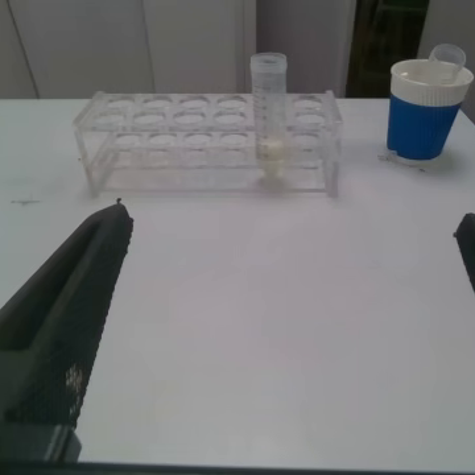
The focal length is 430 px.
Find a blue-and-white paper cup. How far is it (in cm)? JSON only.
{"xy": [429, 83], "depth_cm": 43.3}
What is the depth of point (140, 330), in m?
0.288
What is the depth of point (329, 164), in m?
0.396
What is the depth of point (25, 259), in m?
0.345
